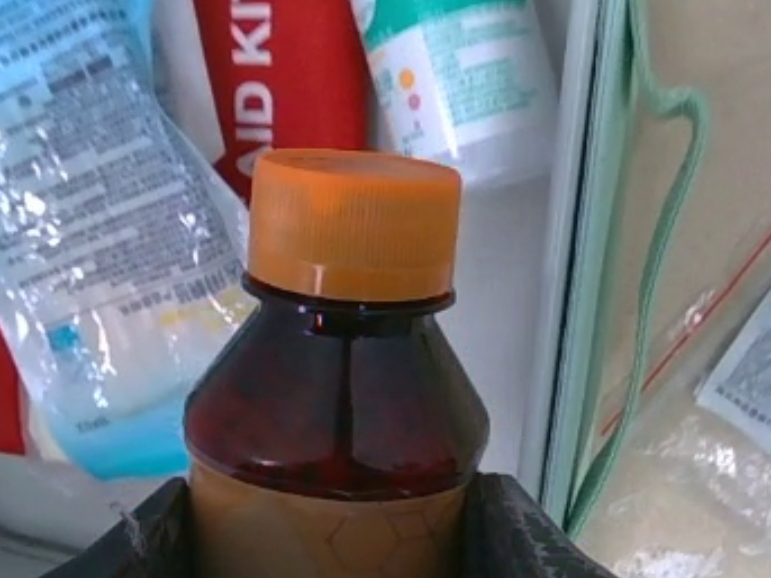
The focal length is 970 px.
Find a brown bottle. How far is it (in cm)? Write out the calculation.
Position in the image: (333, 412)
Edges: (195, 500), (462, 505)
Apparent size = sqrt((462 - 195)^2 + (505 - 500)^2) = 267 px
Real size ≈ 3.6 cm
Distance from the camera = focal length * real size / apparent size = 970 * 3.6 / 267 = 13.1 cm
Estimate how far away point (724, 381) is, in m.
0.269
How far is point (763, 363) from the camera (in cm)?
26.3
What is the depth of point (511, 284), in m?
0.278
